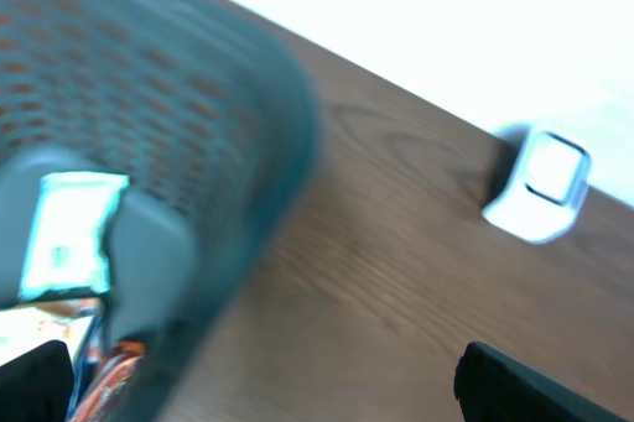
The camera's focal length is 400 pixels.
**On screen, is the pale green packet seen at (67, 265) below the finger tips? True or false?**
false

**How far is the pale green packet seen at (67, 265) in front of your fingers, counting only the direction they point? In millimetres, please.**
roughly 246 mm

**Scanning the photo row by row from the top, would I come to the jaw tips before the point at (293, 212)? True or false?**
false

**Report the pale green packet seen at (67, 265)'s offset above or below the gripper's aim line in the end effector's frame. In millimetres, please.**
down 127 mm

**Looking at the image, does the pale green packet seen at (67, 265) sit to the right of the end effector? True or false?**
false

